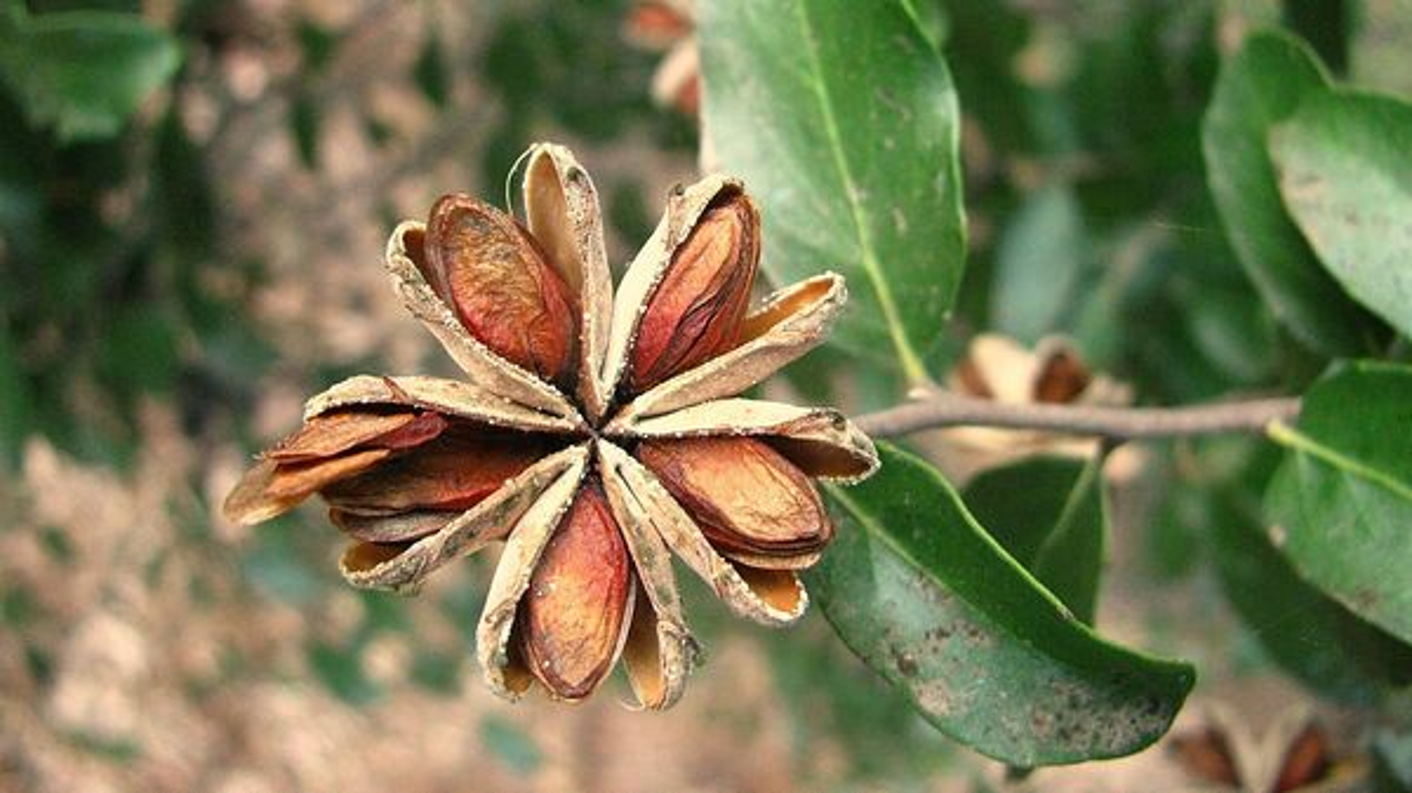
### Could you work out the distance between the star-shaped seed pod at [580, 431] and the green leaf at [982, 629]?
Estimated: 30mm.

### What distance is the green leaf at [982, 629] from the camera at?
Maybe 157mm.

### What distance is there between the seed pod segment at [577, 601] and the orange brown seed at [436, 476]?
Close to 12mm.

